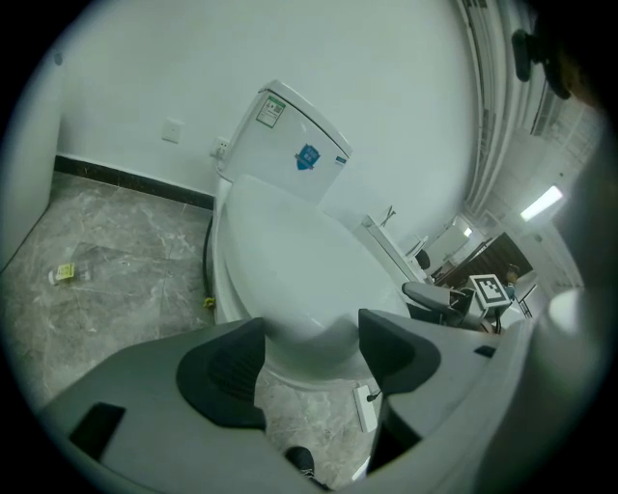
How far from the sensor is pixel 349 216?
4.421ft

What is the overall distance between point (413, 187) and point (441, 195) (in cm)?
105.4

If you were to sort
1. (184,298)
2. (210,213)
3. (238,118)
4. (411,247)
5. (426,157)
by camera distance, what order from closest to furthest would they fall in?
1. (184,298)
2. (238,118)
3. (210,213)
4. (426,157)
5. (411,247)

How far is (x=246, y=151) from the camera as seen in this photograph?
0.986 feet

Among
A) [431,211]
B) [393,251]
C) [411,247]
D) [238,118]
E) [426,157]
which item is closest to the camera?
[238,118]

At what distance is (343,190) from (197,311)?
1.147m

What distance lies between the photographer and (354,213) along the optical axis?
1.353 metres

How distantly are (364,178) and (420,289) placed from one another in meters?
1.102

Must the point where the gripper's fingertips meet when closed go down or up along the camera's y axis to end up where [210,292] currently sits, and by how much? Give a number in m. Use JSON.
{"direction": "down", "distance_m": 0.124}

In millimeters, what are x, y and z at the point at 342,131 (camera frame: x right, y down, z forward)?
(191, -679, 722)

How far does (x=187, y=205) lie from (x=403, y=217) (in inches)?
89.65

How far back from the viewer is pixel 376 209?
143.6cm

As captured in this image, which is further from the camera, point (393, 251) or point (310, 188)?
point (393, 251)

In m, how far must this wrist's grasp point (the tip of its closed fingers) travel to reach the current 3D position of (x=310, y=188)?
0.427

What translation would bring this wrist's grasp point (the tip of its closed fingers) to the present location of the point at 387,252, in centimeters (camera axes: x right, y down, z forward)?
(49.1, -1.4, 76.1)

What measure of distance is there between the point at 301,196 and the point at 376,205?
1.187m

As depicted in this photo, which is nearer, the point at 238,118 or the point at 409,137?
the point at 238,118

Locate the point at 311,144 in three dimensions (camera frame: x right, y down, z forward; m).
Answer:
(0.004, -0.278, 0.350)

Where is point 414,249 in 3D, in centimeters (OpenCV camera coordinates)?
(129.6, 4.1, 158.0)

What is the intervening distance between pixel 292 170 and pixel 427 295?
422 millimetres

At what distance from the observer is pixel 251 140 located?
28.7cm

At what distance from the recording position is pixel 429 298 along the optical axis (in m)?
0.175

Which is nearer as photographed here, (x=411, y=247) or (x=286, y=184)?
(x=286, y=184)

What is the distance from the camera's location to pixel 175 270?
0.429m

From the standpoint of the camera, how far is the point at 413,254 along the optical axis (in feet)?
5.525

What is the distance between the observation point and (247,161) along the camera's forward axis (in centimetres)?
31.7

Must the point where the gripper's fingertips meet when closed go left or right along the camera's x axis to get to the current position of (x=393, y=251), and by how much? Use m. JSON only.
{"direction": "right", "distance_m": 0.516}
